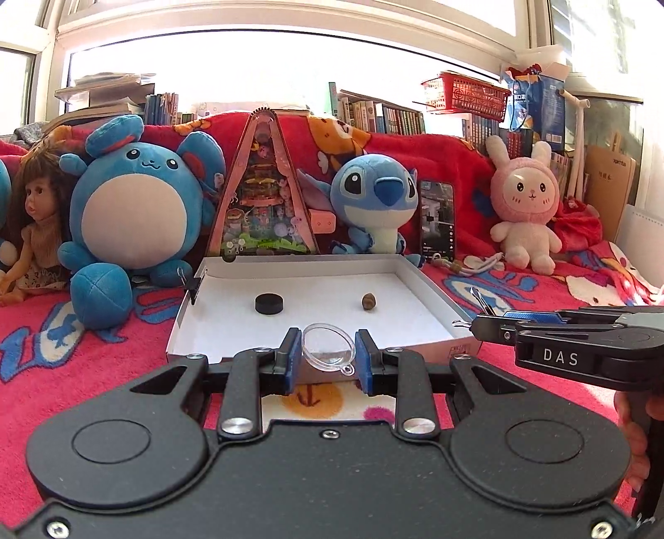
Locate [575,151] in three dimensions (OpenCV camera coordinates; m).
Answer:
(0.680, -0.302, 0.615)

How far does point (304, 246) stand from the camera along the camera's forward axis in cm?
46.6

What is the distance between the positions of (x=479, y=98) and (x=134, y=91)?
0.740m

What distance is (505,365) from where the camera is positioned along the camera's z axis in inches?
11.39

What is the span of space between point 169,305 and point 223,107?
1.651ft

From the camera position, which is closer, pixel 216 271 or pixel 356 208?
pixel 216 271

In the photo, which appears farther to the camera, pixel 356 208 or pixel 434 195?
pixel 434 195

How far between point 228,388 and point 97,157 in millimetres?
419

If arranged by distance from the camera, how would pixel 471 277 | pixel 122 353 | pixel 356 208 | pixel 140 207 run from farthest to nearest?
1. pixel 471 277
2. pixel 356 208
3. pixel 140 207
4. pixel 122 353

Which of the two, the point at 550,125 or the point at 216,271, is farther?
the point at 550,125

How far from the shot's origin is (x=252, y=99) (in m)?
0.642

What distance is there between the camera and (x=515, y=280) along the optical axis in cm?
50.3

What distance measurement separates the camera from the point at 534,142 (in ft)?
2.098

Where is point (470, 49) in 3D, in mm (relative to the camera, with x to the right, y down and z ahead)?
(411, -615, 677)

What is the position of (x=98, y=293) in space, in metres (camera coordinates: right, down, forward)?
(-0.245, 0.034, 0.261)

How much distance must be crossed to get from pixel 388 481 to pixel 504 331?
194 millimetres

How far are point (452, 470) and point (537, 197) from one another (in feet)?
2.183

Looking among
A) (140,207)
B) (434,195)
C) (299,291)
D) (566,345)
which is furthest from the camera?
(434,195)

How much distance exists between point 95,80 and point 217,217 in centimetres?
37.5

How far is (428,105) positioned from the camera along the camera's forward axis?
0.654m

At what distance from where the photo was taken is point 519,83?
62.3 cm

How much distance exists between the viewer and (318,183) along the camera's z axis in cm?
50.3

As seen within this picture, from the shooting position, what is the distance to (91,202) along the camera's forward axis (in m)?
0.296
